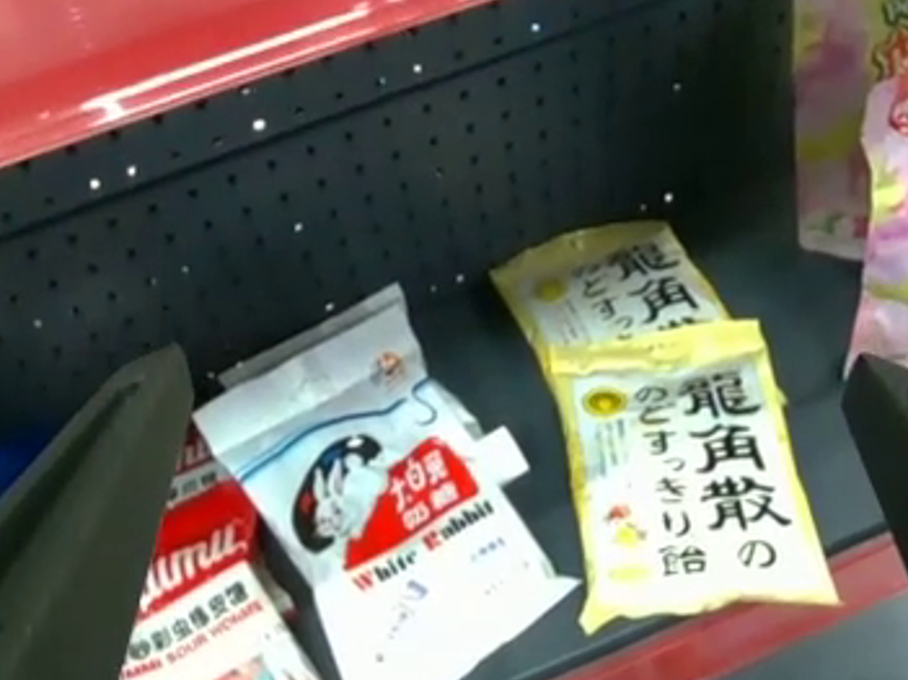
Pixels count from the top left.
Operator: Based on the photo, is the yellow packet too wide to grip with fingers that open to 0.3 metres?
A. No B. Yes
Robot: A. No
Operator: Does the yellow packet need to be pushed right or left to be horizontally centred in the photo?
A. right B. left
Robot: B. left
